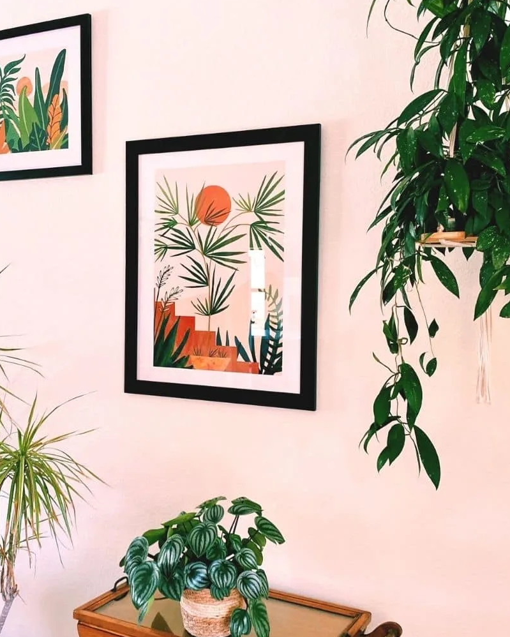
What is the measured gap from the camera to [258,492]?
1950mm

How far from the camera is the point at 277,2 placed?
75.0 inches

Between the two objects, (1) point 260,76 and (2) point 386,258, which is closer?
(2) point 386,258

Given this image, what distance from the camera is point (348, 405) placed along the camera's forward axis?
6.02 ft

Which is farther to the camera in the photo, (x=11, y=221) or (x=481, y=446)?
(x=11, y=221)

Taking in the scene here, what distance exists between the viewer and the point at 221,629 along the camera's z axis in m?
1.62

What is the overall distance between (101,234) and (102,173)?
17 centimetres

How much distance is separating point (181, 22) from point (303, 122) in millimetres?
454

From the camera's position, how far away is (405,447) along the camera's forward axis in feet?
5.86

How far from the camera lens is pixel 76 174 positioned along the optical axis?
2176 millimetres

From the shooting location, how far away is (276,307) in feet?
6.23

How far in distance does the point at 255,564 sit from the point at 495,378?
2.12ft

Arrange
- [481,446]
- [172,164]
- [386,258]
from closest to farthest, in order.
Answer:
[386,258]
[481,446]
[172,164]

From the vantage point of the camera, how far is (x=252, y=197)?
75.3 inches

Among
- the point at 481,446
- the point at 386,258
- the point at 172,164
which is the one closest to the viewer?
the point at 386,258

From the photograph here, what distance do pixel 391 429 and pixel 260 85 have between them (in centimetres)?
95

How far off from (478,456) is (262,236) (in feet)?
2.34

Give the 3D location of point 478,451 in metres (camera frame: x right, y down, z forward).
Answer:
(0.49, 0.29, 1.71)

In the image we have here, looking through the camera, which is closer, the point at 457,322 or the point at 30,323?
the point at 457,322

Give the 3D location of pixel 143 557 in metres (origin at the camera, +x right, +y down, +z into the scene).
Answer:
(-0.24, 0.53, 1.68)

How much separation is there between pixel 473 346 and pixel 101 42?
51.1 inches

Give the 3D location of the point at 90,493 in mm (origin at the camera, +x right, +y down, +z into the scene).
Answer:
(-470, 502, 2185)

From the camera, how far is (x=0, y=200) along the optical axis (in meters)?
2.34
